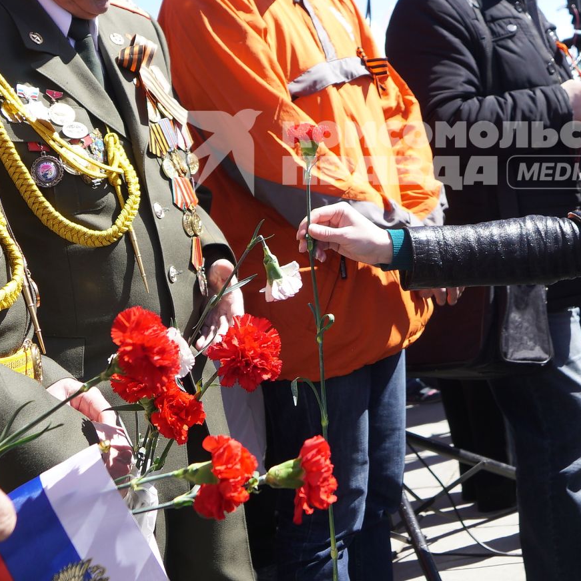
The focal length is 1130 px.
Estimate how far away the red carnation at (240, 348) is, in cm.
156.6
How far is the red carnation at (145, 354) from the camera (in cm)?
136.4
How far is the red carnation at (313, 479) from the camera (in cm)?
131.4
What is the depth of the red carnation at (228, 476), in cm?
131.7
